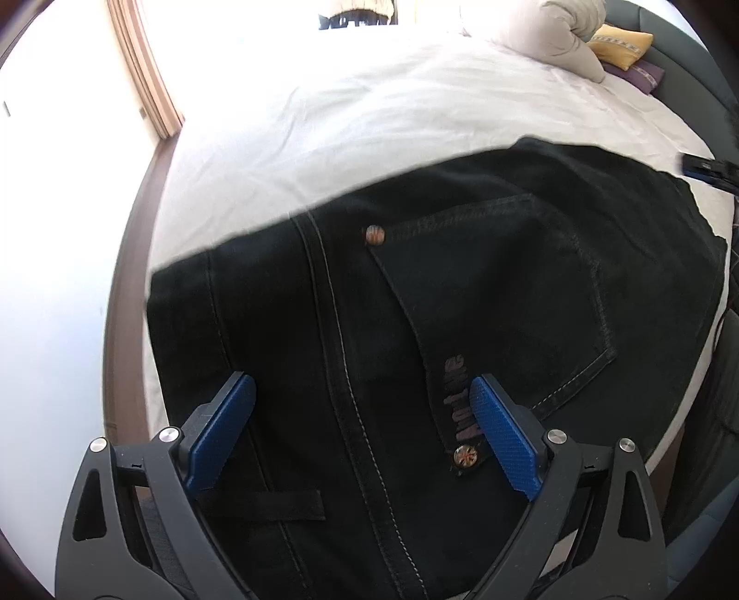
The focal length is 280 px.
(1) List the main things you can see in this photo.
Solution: Black denim garment, bed, pillows, gripper fingers
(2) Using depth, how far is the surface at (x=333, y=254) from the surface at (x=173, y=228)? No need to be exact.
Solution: about 15cm
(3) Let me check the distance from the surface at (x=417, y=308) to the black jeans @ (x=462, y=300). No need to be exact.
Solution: about 2cm
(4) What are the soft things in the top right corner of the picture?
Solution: They are pillows or cushions, including a large pale one, a yellow one and a purple one.
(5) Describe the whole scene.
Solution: A black denim garment with a stitched pocket and copper-coloured rivets is spread over the edge of a bed with a white cover. Two dark gripper fingers with blue pads reach in from the bottom of the view. Pale, yellow and purple cushions sit at the far end, and a white surface and a strip of brown floor are on the left.
